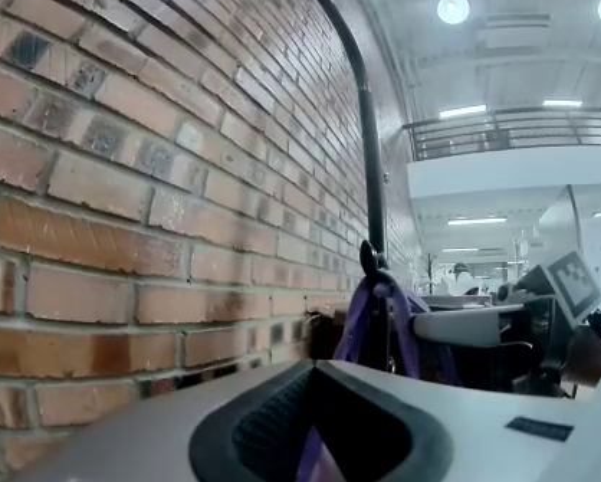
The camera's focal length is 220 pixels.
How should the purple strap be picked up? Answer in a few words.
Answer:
Pinch the fabric and lift gently.
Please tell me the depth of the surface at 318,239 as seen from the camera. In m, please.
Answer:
0.609 metres
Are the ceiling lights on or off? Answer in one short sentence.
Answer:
The ceiling lights are on.
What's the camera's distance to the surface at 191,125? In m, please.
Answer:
0.303 metres
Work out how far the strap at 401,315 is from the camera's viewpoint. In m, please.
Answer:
0.197 metres
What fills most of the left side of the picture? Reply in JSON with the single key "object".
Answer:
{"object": "brick wall"}
